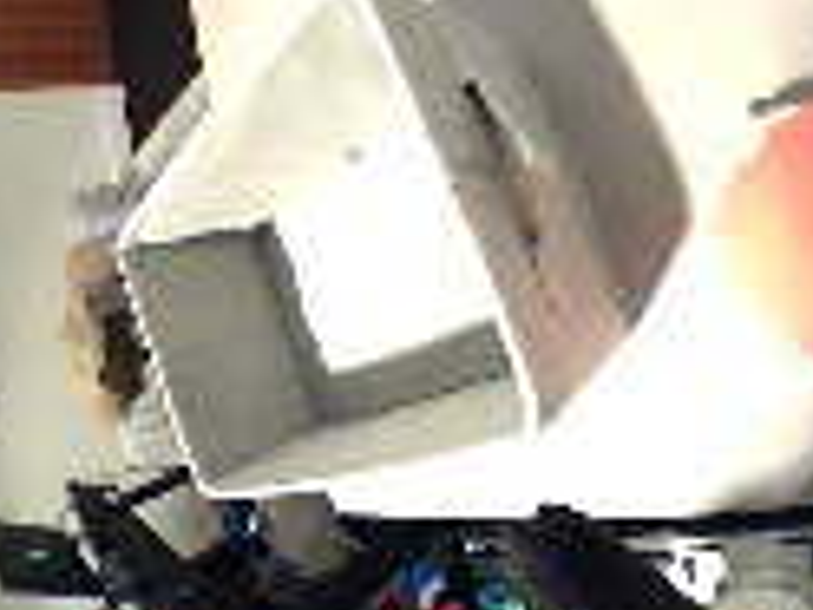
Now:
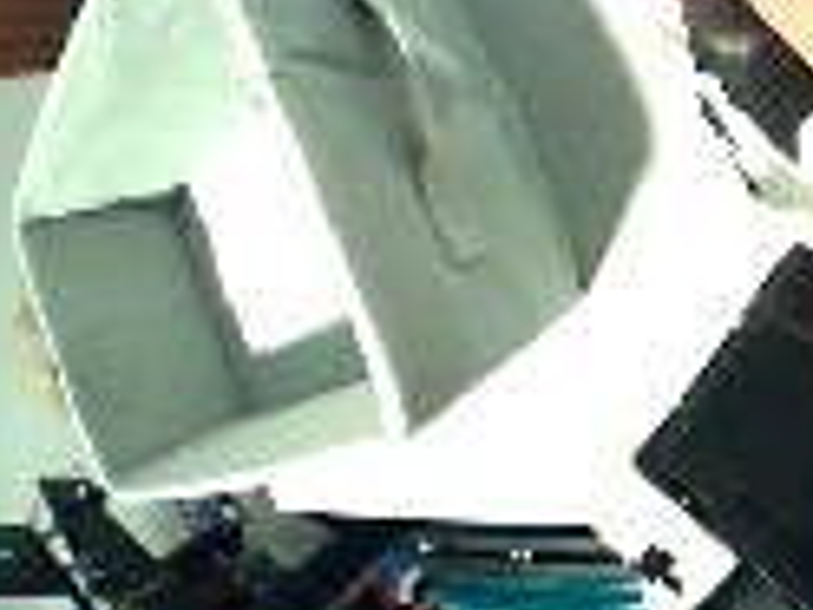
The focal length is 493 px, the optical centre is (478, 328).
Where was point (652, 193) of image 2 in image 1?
[686, 262]
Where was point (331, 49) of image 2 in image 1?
[474, 157]
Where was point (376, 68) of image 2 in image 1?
[501, 170]
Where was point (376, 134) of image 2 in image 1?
[507, 223]
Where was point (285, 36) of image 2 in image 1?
[451, 152]
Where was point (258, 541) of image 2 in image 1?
[280, 548]
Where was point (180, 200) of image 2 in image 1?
[265, 233]
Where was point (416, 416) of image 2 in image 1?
[542, 421]
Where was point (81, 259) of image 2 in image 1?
[181, 281]
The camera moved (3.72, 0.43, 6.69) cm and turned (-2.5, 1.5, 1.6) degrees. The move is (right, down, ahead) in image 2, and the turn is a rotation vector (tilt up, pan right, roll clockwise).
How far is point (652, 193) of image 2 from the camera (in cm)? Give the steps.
Same point in image 1: (686, 262)
Lens distortion: too large to triangulate
Estimated depth ~ 22.4 cm
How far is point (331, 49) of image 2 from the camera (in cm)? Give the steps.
Same point in image 1: (474, 157)
Lens distortion: too large to triangulate
Estimated depth ~ 14.0 cm
